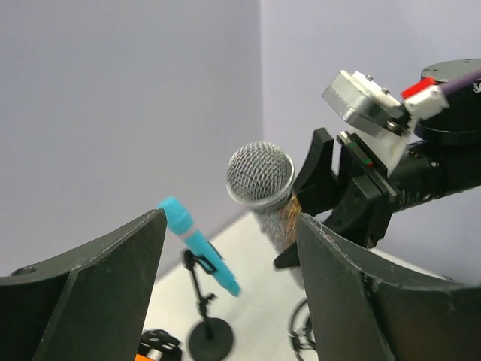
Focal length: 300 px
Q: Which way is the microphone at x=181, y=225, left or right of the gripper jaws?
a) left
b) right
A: a
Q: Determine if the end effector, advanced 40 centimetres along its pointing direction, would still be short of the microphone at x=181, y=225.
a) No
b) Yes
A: a
